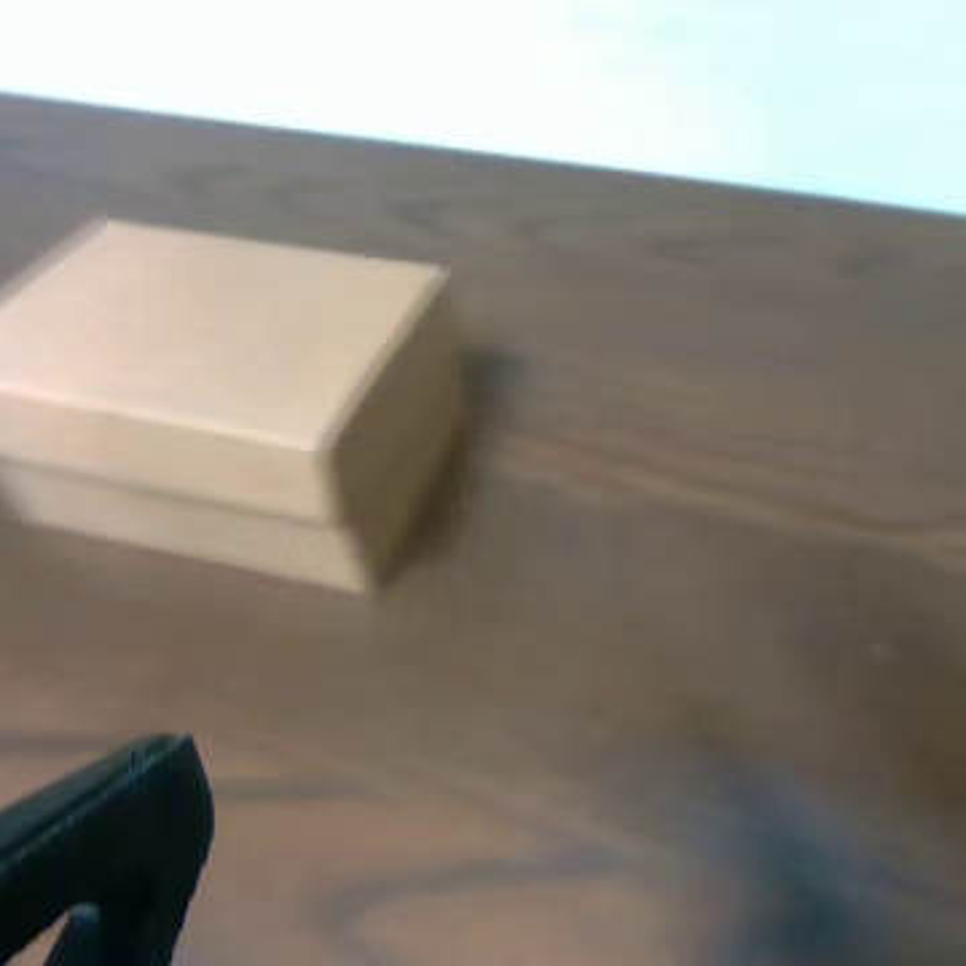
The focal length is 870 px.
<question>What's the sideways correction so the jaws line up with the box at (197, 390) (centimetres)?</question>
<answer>17.7 centimetres to the left.</answer>
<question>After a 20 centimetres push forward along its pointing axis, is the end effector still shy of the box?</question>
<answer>Yes.</answer>
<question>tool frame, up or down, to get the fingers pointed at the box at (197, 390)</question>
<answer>Down.</answer>
